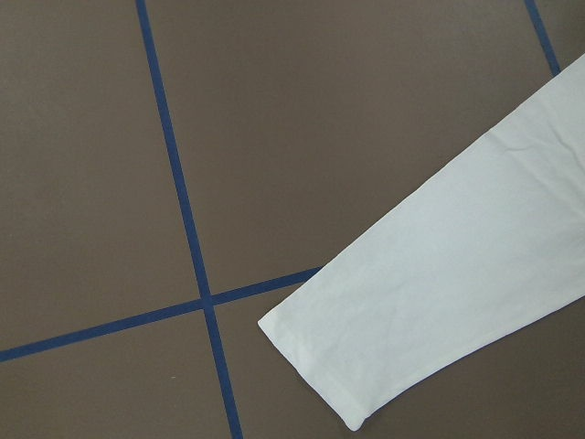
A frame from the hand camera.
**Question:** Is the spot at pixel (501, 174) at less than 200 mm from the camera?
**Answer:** no

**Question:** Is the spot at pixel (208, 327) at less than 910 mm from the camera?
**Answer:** yes

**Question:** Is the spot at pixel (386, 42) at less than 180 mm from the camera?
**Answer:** no

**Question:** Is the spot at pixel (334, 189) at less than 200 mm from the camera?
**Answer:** no

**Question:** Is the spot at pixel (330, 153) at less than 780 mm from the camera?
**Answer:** yes

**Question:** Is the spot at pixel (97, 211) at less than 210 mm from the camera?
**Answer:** no

